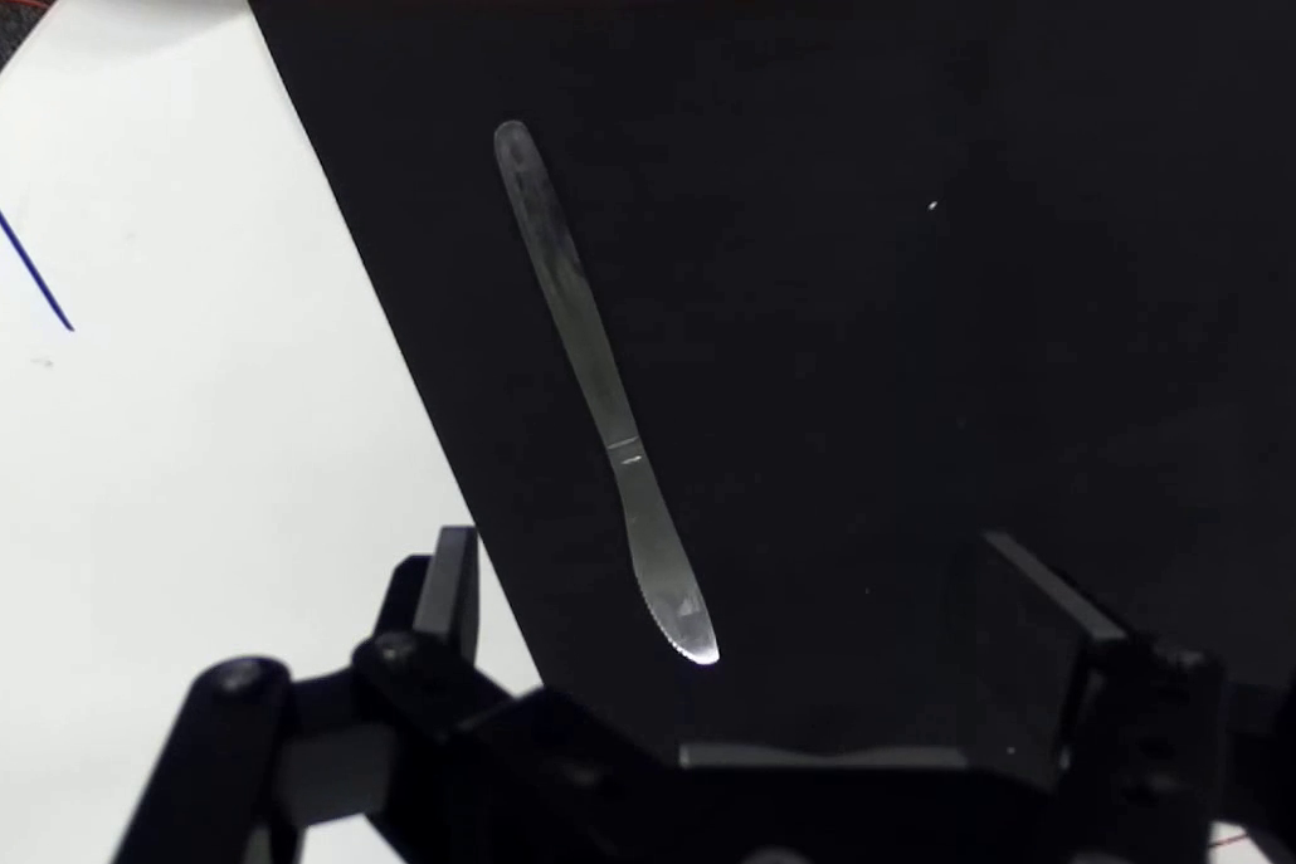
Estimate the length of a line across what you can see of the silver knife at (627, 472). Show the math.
True size ≈ 20.8 cm
Endpoints: (501, 125), (696, 662)
Apparent size = √((696 - 501)² + (662 - 125)²) = 571 px
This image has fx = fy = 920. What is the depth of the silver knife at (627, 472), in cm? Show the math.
Distance from the camera = focal length × true size / apparent size = 920 × 20.8 / 571 = 33.5 cm
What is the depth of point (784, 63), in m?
0.273
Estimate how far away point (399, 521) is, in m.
0.338
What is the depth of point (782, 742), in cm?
37.3
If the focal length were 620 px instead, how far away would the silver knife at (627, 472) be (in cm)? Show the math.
Distance from the camera = focal length × true size / apparent size = 620 × 20.8 / 571 = 22.6 cm
